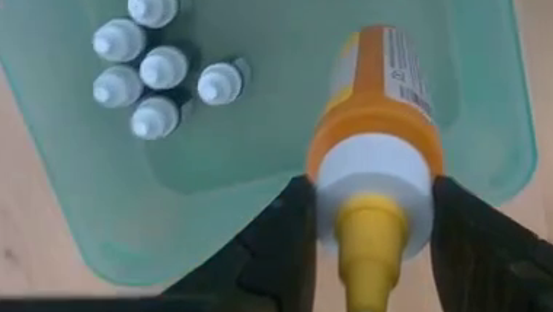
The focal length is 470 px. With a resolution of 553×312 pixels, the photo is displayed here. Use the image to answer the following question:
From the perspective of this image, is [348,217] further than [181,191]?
No

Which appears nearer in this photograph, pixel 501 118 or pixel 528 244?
pixel 528 244

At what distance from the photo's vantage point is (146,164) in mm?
259

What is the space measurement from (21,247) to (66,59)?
0.113 meters

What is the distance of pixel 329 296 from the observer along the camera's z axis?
278 millimetres

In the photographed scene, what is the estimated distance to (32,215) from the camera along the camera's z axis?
0.899ft

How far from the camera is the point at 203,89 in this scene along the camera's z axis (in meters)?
0.199

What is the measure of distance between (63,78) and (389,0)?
6.55 inches

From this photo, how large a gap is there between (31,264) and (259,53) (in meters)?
0.179

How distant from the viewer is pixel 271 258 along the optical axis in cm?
6.9

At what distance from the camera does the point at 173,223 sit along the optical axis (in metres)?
0.270

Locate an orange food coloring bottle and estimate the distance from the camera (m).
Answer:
(373,123), 0.105 m

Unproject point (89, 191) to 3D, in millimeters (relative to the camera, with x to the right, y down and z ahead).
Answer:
(-100, 19, 267)

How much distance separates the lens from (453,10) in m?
0.219

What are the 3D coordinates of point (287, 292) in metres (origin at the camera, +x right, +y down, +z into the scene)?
(0.002, 0.019, 0.068)

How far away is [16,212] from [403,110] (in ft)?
0.792

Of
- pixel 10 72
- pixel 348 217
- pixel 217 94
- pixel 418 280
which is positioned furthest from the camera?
pixel 418 280

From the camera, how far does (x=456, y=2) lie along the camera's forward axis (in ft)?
0.714
